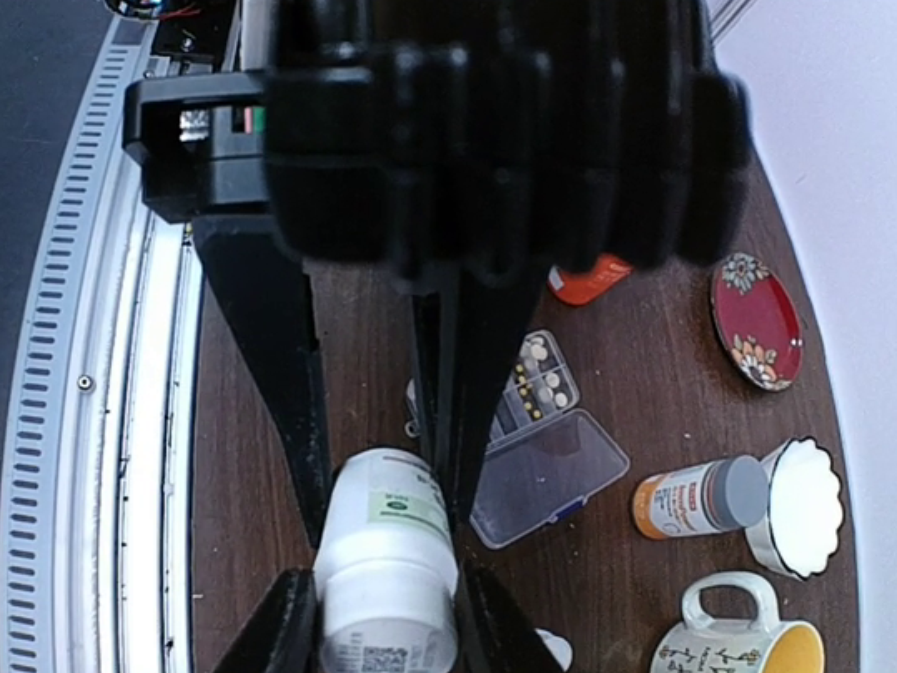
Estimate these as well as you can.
**Would moving the gripper rightward in the image take it from the white bottle at (386,568) toward the mug at (763,653)?
[a] yes [b] no**
a

**Horizontally in the camera view, the space between the mug at (763,653) and the white bottle at (386,568) lies on which side of the white bottle at (386,568), right or left?
[a] left [b] right**
b

**Would the mug at (763,653) need a longer hook than the white bottle at (386,568) to pull it in to the camera?
[a] no [b] yes**
b

**Under the rule 'ignore the mug at (763,653) unless it is the nearer of it and the white bottle at (386,568) to the lens', is the mug at (763,653) ignored?
[a] yes [b] no**
a

